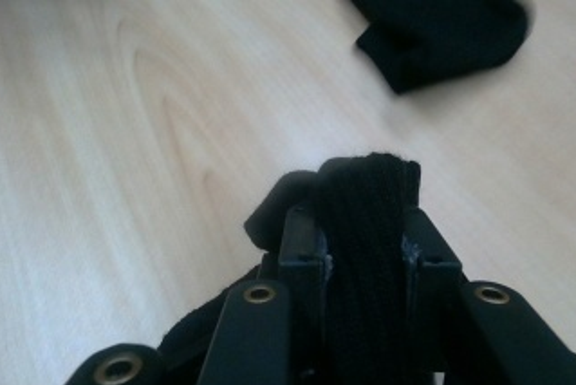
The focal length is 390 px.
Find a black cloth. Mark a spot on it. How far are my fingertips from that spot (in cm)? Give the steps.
Where the fingertips would meet: at (344, 239), depth: about 11.2 cm
Black cloth: at (430, 40), depth: about 18.9 cm
Forward = object depth - fingertip depth = 18.9 - 11.2 = 7.7 cm
Right of the fingertips: about 4.8 cm
Down from the fingertips: about -9.2 cm
Distance = sqrt(forward^2 + right^2 + down^2) = sqrt(7.7^2 + 4.8^2 + (-9.2)^2) = 12.9 cm
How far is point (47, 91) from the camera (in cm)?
18.3
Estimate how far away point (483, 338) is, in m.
0.061
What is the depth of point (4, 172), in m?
0.159
